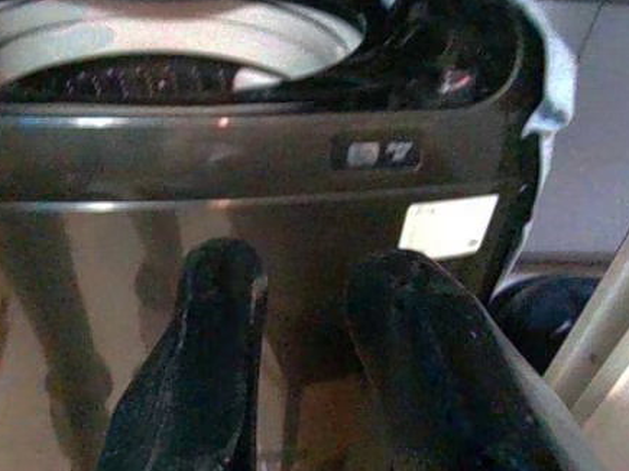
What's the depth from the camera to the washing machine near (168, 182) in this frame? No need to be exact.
318 millimeters
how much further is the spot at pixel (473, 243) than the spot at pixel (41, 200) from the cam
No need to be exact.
80 millimeters
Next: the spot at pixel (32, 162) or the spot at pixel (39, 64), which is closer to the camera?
the spot at pixel (32, 162)
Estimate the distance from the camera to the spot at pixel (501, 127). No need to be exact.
355 millimeters
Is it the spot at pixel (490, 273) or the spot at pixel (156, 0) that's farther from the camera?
the spot at pixel (156, 0)
